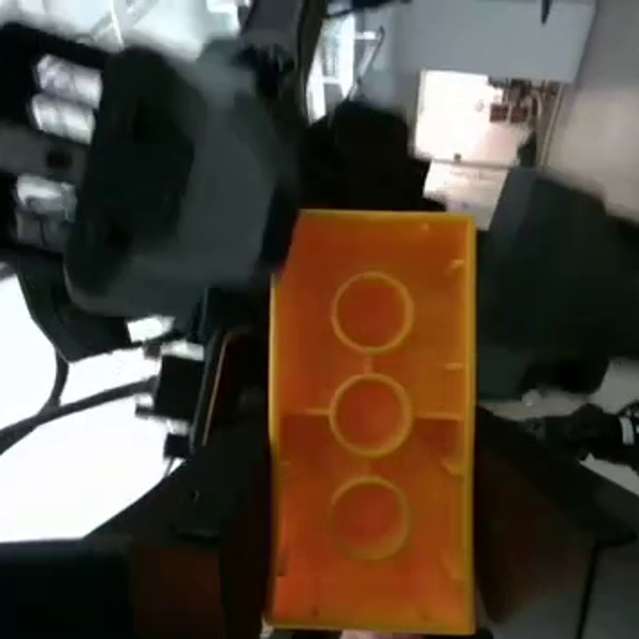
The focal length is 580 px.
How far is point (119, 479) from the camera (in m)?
3.379
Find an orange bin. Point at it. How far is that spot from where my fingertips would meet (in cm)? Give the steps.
Where the fingertips would meet: at (364, 425), depth ≈ 10.9 cm
Orange bin: at (371, 312), depth ≈ 9.1 cm
Ahead = object depth − fingertip depth = 9.1 − 10.9 = -1.8 cm
Right of the fingertips ≈ -0.1 cm
Down from the fingertips ≈ -2.1 cm
Straight-line distance = √(ahead² + right² + down²) = √((-1.8)² + (-0.1)² + (-2.1)²) = 2.8 cm
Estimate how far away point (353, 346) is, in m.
0.089
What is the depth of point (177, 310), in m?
0.139
